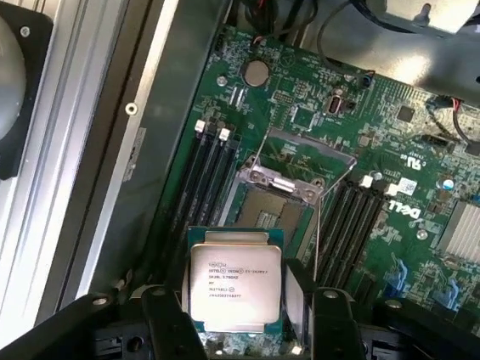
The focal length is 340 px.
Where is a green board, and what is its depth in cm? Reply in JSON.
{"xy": [388, 147], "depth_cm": 26.3}
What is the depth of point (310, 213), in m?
0.272
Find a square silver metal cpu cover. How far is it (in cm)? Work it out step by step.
Location: (235, 278)
Edges: (189, 286), (280, 288)
Span in pixels = sqrt((280 - 189)**2 + (288 - 286)**2) = 91 px
Real span ~ 3.8 cm
Depth = focal length * real span / span in pixels = 340 * 3.8 / 91 = 14.2 cm
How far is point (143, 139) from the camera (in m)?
0.183
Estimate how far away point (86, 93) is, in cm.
31.0
